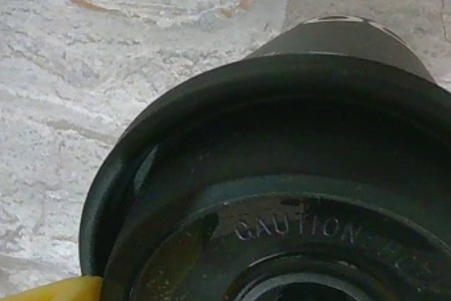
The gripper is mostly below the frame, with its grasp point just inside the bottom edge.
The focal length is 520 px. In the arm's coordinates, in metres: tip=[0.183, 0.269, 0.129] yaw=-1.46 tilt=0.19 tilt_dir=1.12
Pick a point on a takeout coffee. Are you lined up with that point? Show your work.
Takeout coffee: pixel (313, 183)
Where the gripper would land: (307, 298)
Error right in the picture ≈ 0.003 m
Error up in the picture ≈ 0.028 m
Picture right, in the arm's axes = (cos(yaw), sin(yaw)) = (cos(-1.46), sin(-1.46)) = (0.111, -0.994)
Picture up, in the arm's axes = (-sin(yaw), cos(yaw)) = (0.994, 0.111)
Move = error right * picture right + error up * picture up = 0.003 * (0.111, -0.994) + 0.028 * (0.994, 0.111) = (0.028, 0.000) m
New position = tip + move = (0.183, 0.269) + (0.028, 0.000) = (0.211, 0.269) m
Distance to move = sqrt(0.028^2 + 0.000^2) = 0.028 m
Lined up (within 0.02 m)? 0.028 >= 0.02, so no
